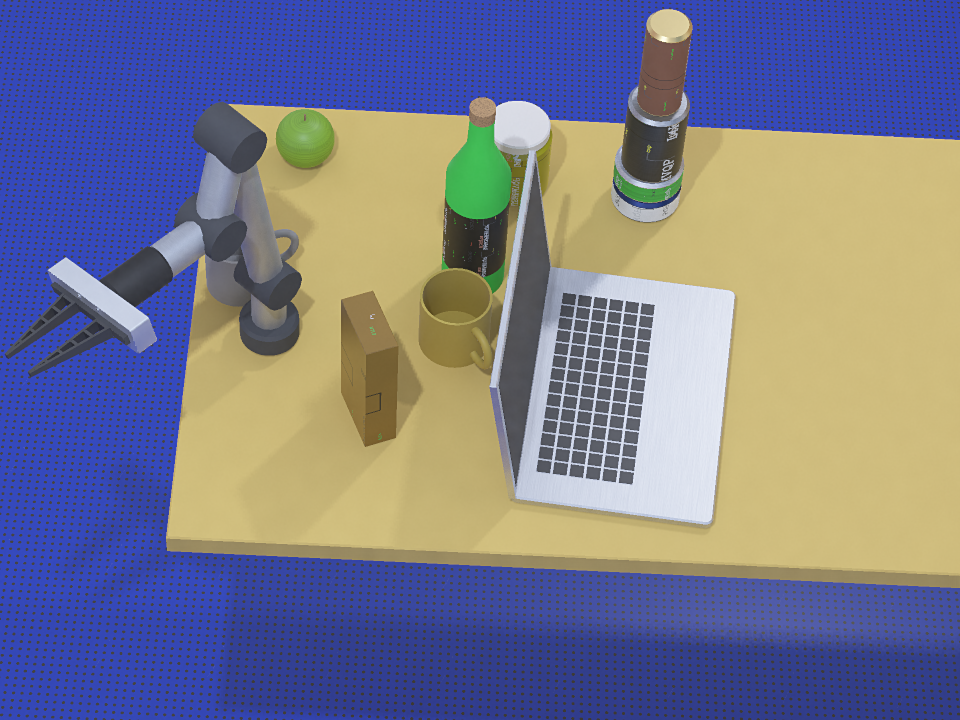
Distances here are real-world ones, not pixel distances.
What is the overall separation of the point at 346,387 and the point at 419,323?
0.413ft

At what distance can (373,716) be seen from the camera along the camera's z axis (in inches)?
148.63

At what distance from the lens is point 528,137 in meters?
3.28

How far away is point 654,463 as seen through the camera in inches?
122.89

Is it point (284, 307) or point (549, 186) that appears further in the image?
point (549, 186)

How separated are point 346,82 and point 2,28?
58.4cm

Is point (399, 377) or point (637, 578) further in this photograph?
point (637, 578)

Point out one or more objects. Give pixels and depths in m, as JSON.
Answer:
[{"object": "bottle", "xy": [477, 200], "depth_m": 3.122}, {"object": "can", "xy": [653, 141], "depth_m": 3.234}]

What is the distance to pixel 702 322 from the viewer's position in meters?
3.25

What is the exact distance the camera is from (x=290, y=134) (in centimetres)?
333.5

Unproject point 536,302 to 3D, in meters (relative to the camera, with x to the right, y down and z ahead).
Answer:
(0.066, -0.067, 3.178)

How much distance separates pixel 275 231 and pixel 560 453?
43.7 centimetres

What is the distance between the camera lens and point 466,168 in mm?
3106

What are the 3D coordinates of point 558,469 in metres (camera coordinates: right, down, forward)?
(0.090, 0.125, 3.110)

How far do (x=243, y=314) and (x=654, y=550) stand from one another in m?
0.56

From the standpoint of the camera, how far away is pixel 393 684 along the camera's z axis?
3.81 m

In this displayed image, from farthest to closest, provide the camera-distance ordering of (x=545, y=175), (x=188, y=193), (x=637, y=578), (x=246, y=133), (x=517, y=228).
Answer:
1. (x=188, y=193)
2. (x=637, y=578)
3. (x=545, y=175)
4. (x=517, y=228)
5. (x=246, y=133)

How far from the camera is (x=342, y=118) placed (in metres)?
3.43
